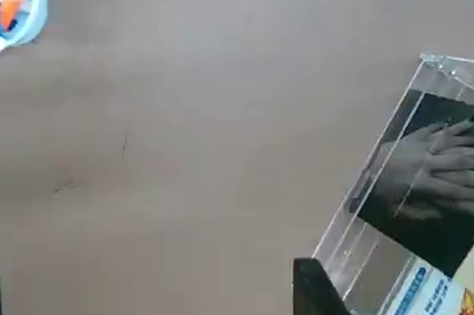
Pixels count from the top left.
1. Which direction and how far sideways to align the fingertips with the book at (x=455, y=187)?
right by 27.8 cm
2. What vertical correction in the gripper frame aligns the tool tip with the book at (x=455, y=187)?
down by 8.0 cm
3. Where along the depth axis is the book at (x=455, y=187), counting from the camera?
about 48.4 cm
